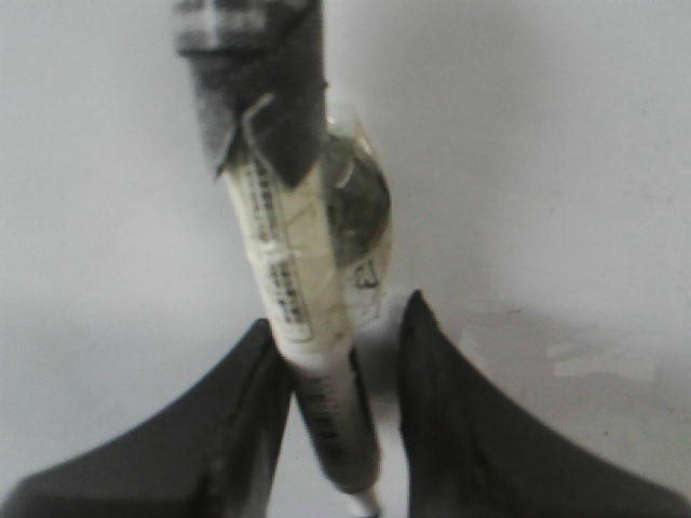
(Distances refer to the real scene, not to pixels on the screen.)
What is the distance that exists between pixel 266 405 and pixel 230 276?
36 millimetres

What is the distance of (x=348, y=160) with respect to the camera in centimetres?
9.4

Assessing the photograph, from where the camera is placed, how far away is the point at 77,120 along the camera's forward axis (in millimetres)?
105

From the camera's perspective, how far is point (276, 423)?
0.10 meters

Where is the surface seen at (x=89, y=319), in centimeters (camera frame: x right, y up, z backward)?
(-6.0, -2.0, -12.5)

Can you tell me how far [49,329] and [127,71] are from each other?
67mm

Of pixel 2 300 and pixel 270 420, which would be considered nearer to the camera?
pixel 270 420

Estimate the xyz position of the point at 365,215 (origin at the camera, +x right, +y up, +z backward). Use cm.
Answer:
(0.4, 0.4, -9.7)

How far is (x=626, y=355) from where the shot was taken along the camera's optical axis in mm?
117

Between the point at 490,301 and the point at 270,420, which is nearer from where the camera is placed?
the point at 270,420

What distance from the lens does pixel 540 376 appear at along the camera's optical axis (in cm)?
12.2

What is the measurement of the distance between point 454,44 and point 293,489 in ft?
0.39

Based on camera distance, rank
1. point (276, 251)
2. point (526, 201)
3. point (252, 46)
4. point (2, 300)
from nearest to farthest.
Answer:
1. point (252, 46)
2. point (276, 251)
3. point (526, 201)
4. point (2, 300)

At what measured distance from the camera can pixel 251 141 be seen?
69 mm

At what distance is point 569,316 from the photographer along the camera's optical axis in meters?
0.12

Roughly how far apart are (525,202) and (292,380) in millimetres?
57

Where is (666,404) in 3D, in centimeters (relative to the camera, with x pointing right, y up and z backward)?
(7.3, -3.9, -12.2)

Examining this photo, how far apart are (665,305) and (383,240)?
61mm

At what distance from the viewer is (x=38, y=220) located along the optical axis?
0.12m

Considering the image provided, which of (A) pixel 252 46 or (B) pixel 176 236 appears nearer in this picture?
(A) pixel 252 46

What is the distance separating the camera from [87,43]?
9.8cm

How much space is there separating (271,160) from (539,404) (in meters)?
0.09

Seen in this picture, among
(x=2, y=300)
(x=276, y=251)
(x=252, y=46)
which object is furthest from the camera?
(x=2, y=300)
